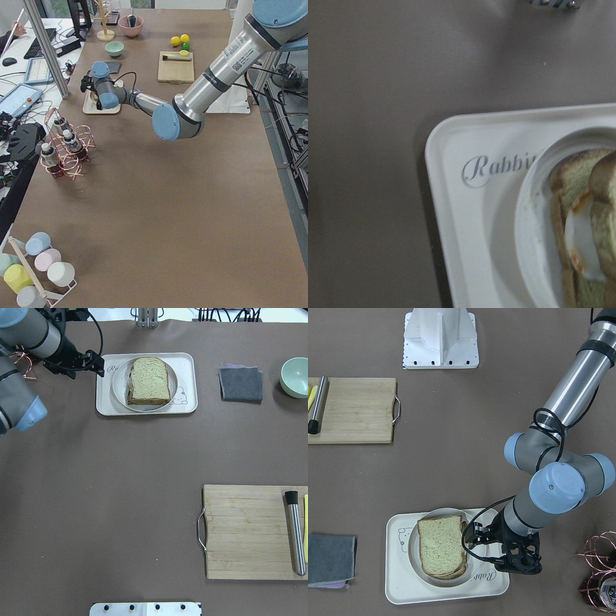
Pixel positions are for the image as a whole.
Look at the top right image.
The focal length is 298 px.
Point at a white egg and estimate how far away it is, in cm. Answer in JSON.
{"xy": [581, 234], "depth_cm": 25.7}
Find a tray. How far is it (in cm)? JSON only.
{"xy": [467, 211], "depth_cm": 24.6}
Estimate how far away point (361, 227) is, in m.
0.221
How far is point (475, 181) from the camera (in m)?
0.255
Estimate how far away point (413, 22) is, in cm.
26.9
